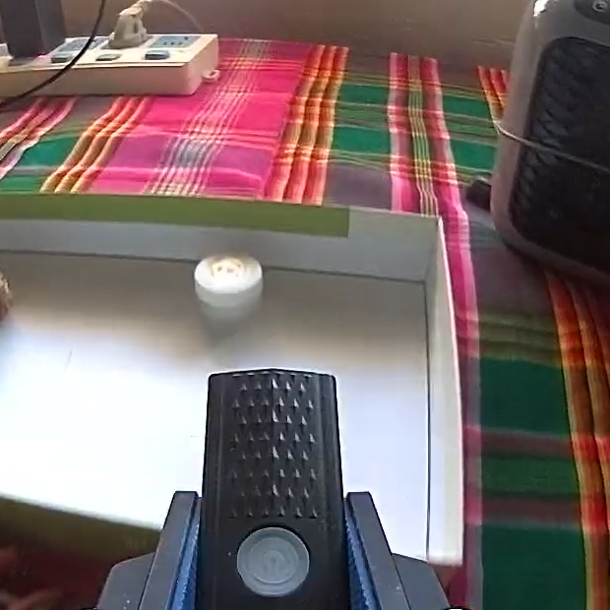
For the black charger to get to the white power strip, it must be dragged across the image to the right.
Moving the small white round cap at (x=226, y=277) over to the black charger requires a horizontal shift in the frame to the left.
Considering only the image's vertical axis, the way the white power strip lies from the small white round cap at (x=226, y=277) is up.
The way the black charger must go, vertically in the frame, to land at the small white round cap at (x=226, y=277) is down.
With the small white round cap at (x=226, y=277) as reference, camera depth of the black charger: farther.
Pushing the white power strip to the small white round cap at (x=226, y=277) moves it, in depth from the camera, closer
